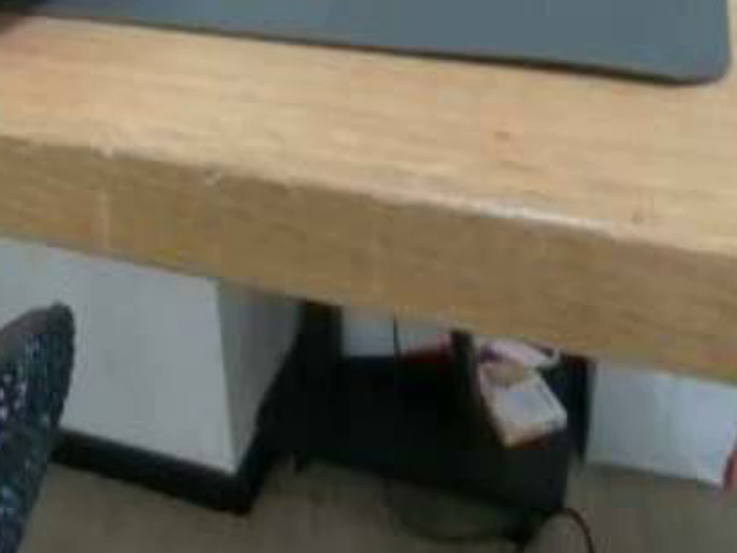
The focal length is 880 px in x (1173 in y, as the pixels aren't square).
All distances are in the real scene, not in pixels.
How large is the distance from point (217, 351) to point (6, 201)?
0.888 metres

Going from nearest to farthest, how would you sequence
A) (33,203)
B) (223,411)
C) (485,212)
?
(485,212) < (33,203) < (223,411)

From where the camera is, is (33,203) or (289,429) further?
(289,429)

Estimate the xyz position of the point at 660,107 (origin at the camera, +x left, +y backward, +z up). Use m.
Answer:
(-0.061, -0.182, 0.026)

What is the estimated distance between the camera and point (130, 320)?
109.1 centimetres

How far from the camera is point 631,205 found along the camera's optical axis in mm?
153

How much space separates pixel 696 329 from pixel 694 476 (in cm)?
113.6

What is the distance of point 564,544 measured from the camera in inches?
43.85

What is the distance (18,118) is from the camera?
18.7 cm

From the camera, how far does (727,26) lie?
0.700 ft

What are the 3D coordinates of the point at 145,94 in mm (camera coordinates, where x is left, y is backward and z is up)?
(49, -193, 30)

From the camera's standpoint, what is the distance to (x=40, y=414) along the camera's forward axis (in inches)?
4.35

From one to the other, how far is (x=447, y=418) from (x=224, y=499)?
306 millimetres

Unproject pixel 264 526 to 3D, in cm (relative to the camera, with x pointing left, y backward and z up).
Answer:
(13.2, -114.2, -24.7)

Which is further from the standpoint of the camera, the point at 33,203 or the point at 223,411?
the point at 223,411

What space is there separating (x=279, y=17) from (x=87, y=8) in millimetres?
51

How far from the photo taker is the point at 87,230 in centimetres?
18.3

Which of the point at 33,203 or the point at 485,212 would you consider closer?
the point at 485,212

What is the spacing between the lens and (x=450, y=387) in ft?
3.994

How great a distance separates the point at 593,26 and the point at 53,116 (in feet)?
0.419

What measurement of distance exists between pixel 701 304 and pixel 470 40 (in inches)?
3.47

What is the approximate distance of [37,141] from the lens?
0.180 meters

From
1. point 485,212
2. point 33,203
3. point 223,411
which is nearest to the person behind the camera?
point 485,212
